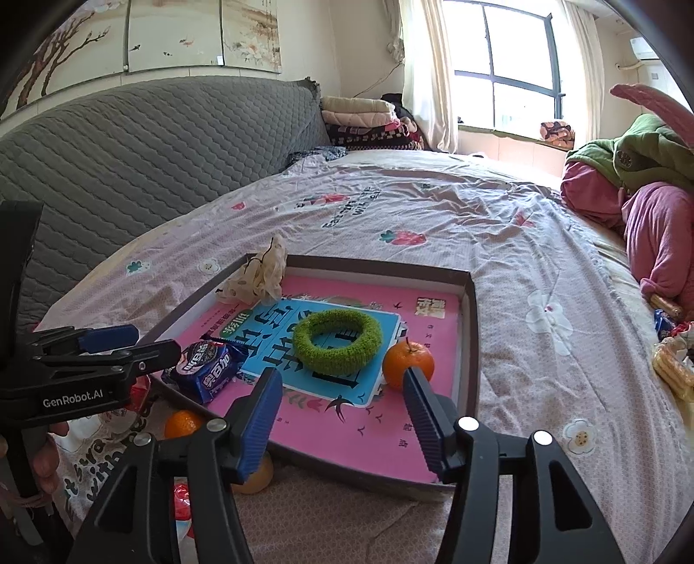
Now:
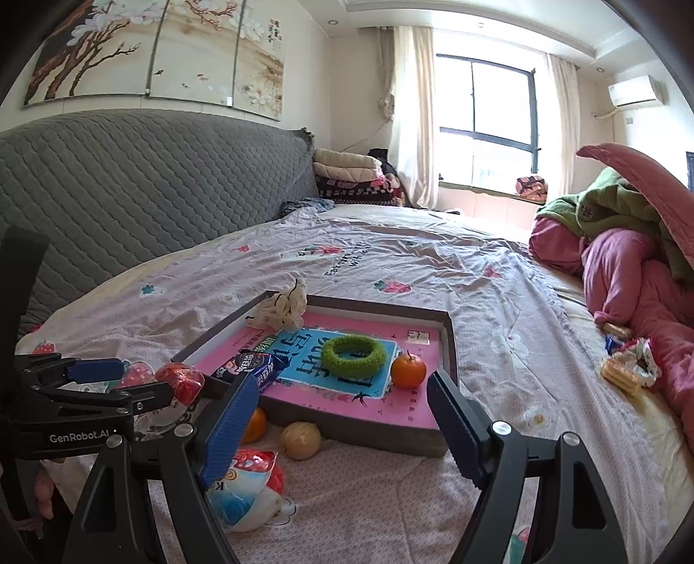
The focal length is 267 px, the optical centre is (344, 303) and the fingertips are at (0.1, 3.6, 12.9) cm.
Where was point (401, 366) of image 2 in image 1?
[395, 360]
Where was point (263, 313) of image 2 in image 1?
[229, 286]
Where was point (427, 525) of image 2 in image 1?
out of view
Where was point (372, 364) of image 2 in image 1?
[355, 357]
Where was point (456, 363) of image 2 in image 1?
[478, 347]
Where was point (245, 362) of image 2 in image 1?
[197, 356]
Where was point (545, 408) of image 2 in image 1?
[591, 420]
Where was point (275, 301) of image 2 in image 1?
[246, 268]
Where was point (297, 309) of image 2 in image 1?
[274, 275]
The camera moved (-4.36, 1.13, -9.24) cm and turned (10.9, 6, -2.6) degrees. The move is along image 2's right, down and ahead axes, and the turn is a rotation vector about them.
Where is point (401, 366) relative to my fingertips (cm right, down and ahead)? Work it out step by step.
Match in image 1: (395, 360)
Lens distortion: small
With the camera's turn undone = (395, 360) rotated by (-10.9, -6, 2.6) degrees = (365, 417)
Parallax in y = 417 - 366 = 51 px
Pixels from centre = 417 - 303 = 114 px
Depth = (focal length · move down - pixels from centre · move ahead) / parallax = (267 · 1.13 - 114 · (-9.24)) / 51 = (301.71 - (-1053.36)) / 51 = 1355.07 / 51 = 26.6 cm
Right of the camera ≈ 5.8 cm
Down from the camera ≈ 6.5 cm
From the fingertips = (right, down, depth) - fingertips = (5.8, 6.5, 26.6) - (0.1, 3.6, 12.9) = (5.7, 2.9, 13.7) cm
Between the fingers? no
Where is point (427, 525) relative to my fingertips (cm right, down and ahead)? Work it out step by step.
Match in image 1: out of view, so can't triangulate
Depth by eye ≈ 13.6 cm
Right of the camera ≈ 6.0 cm
Down from the camera ≈ 16.0 cm
From the fingertips = (right, down, depth) - fingertips = (6.0, 16.0, 13.6) - (0.1, 3.6, 12.9) = (5.9, 12.4, 0.7) cm
Between the fingers? no
